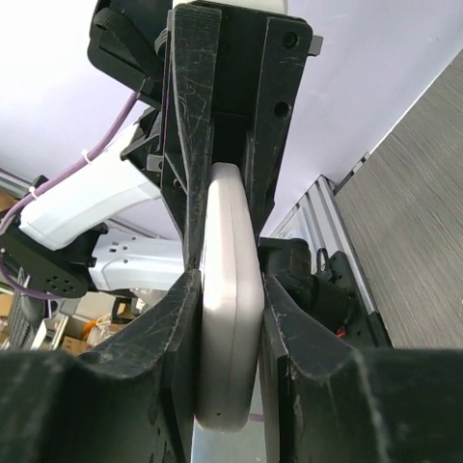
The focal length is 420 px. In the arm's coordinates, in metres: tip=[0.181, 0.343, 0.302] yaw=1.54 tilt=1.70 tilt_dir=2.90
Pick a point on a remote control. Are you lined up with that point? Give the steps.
Remote control: at (228, 231)
Spot straight below the gripper: right of the image
Gap right in the image ≈ 0.017 m (as if seen from straight overhead; perspective puts the point's pixel left of the landing spot)
Gap up in the image ≈ 0.001 m
Image right, in the arm's axes = (cos(yaw), sin(yaw)) = (cos(1.54), sin(1.54)) = (0.031, 1.000)
Image up, in the arm's axes = (-sin(yaw), cos(yaw)) = (-1.000, 0.031)
Move = gap right × image right + gap up × image up = 0.017 × (0.031, 1.000) + 0.001 × (-1.000, 0.031) = (0.000, 0.017) m
New position = tip + move = (0.181, 0.343) + (0.000, 0.017) = (0.181, 0.360) m
Length of the move = √(0.000² + 0.017²) = 0.017 m
Lined up (within 0.02 m)? 0.017 < 0.02, so yes
